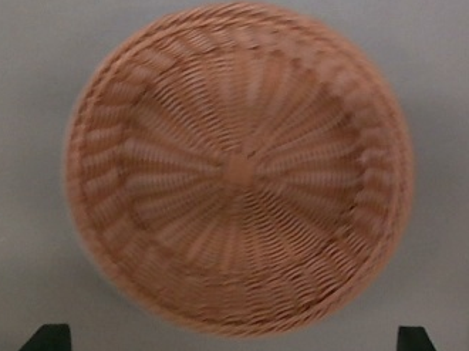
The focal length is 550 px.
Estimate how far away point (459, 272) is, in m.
0.547
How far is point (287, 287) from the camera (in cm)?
51.9
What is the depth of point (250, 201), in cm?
51.1
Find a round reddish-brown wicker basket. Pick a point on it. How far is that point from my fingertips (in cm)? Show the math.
Where the fingertips would meet: at (238, 334), depth ≈ 16.3 cm
Round reddish-brown wicker basket: at (239, 144), depth ≈ 49.8 cm
Ahead = object depth − fingertip depth = 49.8 − 16.3 = 33.5 cm
Right of the fingertips ≈ -2.4 cm
Down from the fingertips ≈ -6.5 cm
Straight-line distance = √(ahead² + right² + down²) = √(33.5² + (-2.4)² + (-6.5)²) = 34.2 cm
